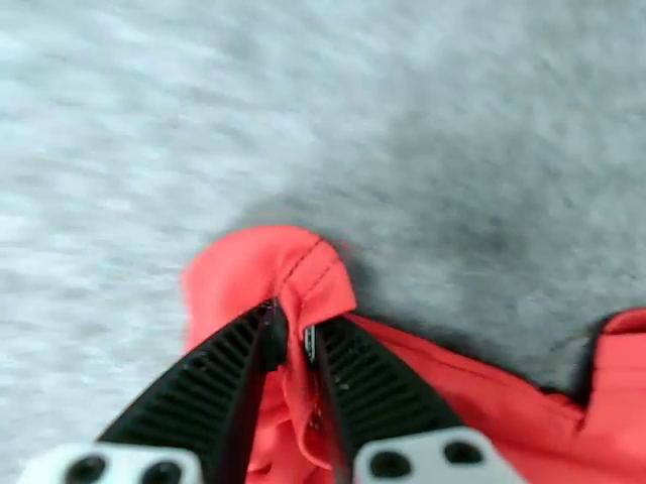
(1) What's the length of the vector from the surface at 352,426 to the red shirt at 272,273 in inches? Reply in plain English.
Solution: The distance separating the surface at 352,426 and the red shirt at 272,273 is roughly 2.1 inches.
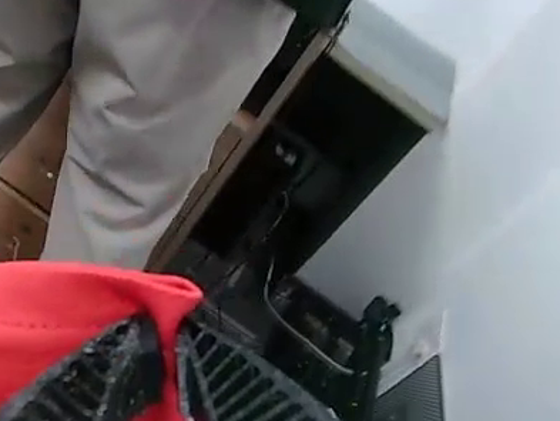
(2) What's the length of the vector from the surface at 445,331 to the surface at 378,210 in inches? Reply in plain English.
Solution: The distance separating the surface at 445,331 and the surface at 378,210 is roughly 12.2 inches.
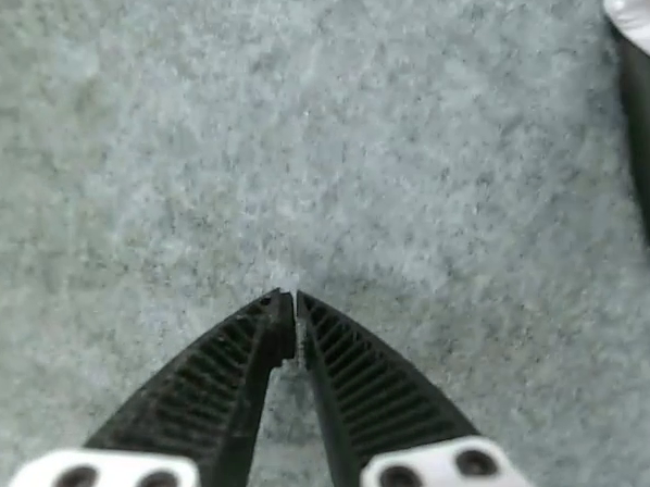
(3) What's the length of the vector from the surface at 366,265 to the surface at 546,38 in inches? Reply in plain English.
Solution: The distance separating the surface at 366,265 and the surface at 546,38 is roughly 3.4 inches.
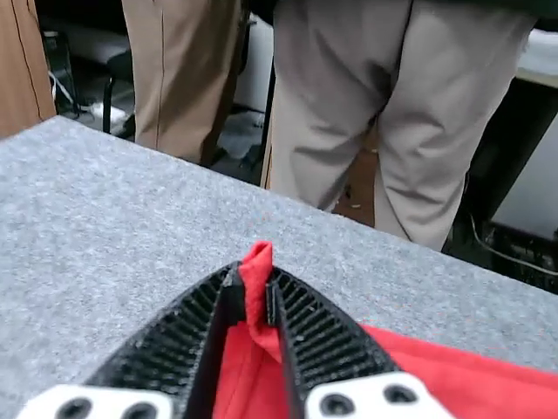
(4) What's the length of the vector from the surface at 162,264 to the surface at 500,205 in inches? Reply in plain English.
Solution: The distance separating the surface at 162,264 and the surface at 500,205 is roughly 48.3 inches.
